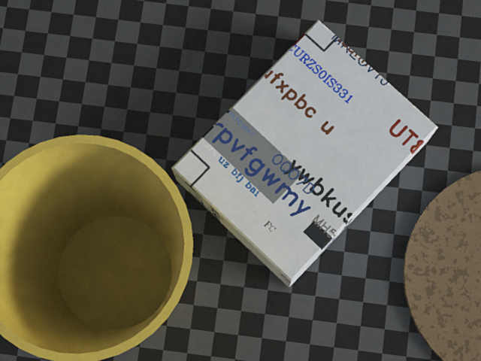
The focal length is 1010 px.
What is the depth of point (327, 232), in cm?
40.6
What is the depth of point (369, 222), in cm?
43.5
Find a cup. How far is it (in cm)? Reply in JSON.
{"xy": [89, 248], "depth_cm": 43.1}
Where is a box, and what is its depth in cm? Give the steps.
Pixel: (304, 152)
Edge pixels: (228, 229), (377, 73)
Span in the image = sqrt((377 - 228)^2 + (229 - 73)^2) = 216 px
Real span ≈ 8.9 cm
Distance = focal length * real span / span in the image = 1010 * 8.9 / 216 = 41.6 cm
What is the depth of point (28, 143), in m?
0.444
